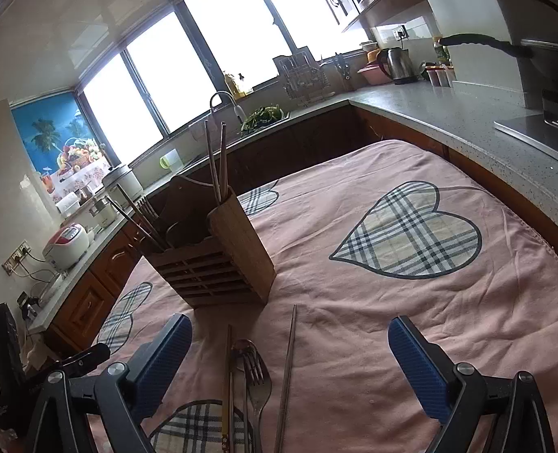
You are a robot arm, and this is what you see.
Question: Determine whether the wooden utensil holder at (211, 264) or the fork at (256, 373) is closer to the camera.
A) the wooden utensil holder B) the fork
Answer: B)

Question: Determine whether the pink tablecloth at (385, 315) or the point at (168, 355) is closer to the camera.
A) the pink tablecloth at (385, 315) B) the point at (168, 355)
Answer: B)

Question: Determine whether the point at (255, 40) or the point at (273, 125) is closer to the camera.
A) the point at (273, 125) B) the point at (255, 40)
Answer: A)

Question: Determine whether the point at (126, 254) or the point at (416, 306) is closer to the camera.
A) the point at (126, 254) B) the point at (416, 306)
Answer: B)

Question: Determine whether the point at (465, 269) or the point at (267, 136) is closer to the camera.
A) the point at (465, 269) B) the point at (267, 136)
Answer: A)

